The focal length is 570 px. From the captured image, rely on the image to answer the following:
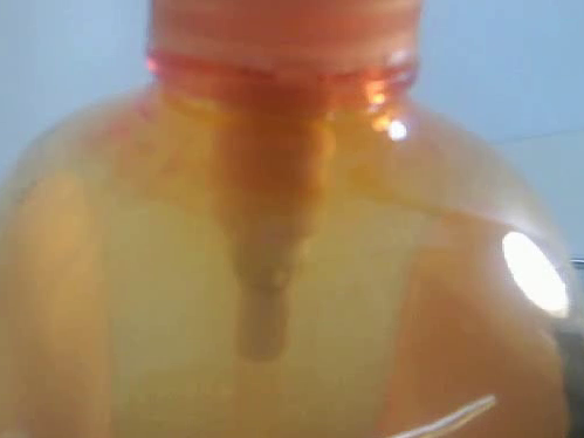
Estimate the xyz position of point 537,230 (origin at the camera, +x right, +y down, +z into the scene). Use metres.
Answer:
(0.190, 0.008, 0.465)

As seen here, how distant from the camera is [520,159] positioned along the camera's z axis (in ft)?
1.904

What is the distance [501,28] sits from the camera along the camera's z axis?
53.0cm

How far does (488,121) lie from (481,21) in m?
0.111

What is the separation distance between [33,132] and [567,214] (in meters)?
0.427

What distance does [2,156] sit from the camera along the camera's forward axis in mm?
413

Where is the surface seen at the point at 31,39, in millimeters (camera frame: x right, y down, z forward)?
(-175, -121, 374)

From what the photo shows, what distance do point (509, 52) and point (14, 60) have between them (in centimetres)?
43.1

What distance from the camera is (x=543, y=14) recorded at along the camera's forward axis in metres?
0.541

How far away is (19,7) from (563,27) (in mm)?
481

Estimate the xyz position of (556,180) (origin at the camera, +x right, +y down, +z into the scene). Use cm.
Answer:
(24.1, -3.6, 54.7)

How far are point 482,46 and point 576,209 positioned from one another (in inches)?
6.49

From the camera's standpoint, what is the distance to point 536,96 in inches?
23.59

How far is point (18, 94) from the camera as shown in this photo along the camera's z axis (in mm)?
391

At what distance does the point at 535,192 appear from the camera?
1.710ft

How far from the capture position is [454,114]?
56.7 centimetres

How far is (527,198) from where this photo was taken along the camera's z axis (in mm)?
511

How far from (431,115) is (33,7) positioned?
36.1 cm
